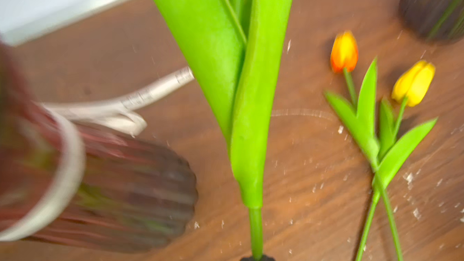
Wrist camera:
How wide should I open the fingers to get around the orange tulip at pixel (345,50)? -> That'd be about 3.4 cm.
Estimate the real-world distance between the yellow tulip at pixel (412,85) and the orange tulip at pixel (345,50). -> I get 8.9 cm.
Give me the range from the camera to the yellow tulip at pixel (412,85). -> Its depth is about 28.2 cm.
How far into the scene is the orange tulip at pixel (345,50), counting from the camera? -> Somewhere near 30.7 cm.
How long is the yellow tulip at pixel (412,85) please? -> It's 5.3 cm long.
